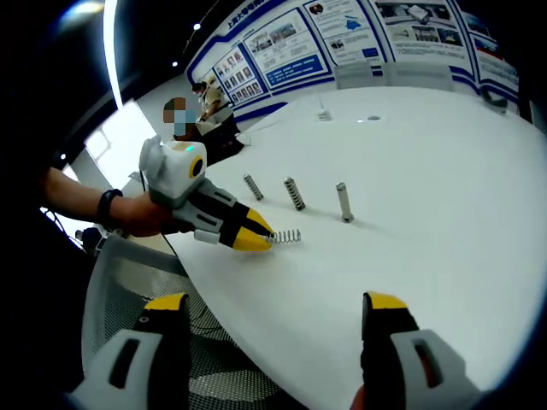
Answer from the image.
Input: Is the point at 191,224 less than 10 cm out from the lens?
Output: no
Input: How far does the camera sit from the point at 374,107? Measure in cm.
Output: 48.8 cm
Input: Which of the two, the point at 375,172 or the point at 247,135, is further from the camera?
Output: the point at 247,135
Input: Figure out whether the point at 384,197 or the point at 133,163 is nearer the camera.
Output: the point at 384,197
Input: distance from camera to the point at 154,231? Measure in cm.
Output: 20.4 cm
Input: How far apart, point to point, are the point at 374,107 and the point at 247,135? Measure in cm.
Output: 58.3 cm
